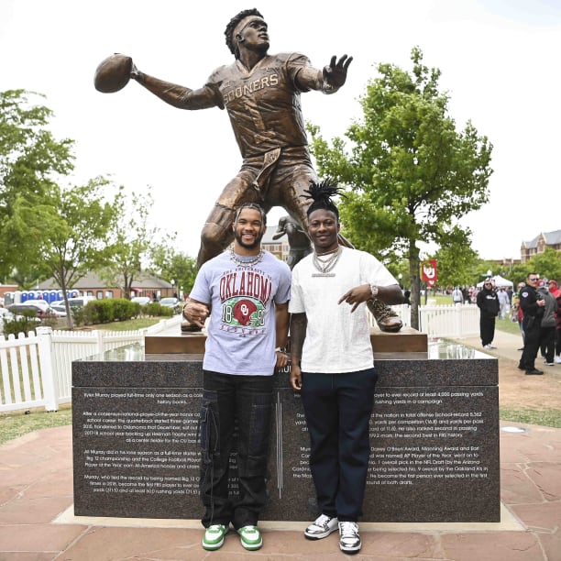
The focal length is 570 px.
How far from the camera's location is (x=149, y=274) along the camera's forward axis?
146 feet

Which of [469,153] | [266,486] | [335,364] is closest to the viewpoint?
[335,364]

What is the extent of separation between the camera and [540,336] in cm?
1015

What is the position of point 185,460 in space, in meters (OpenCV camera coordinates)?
(-0.60, 1.13, 3.57)

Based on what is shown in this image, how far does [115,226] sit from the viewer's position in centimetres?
3088

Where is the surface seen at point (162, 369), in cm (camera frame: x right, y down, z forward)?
(-74, 56, 357)

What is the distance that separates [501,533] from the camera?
3330 mm

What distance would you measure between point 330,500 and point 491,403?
1134mm

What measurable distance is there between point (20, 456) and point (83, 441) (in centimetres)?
202

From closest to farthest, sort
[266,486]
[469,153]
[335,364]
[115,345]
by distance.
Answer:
[335,364]
[266,486]
[115,345]
[469,153]

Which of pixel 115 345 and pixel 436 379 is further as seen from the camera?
pixel 115 345

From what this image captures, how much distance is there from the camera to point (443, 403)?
11.3ft

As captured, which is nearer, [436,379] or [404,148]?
[436,379]

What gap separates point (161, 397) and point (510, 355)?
10.7 metres

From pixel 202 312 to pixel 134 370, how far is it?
2.41ft

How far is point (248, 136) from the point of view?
428cm

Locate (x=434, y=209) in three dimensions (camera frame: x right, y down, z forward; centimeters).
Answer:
(405, -186, 1486)

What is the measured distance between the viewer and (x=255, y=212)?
10.5 ft

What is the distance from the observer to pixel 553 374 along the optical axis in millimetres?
9820

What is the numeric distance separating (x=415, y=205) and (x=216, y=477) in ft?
41.2

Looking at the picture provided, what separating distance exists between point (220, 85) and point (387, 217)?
10071 mm

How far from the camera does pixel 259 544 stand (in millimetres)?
3141
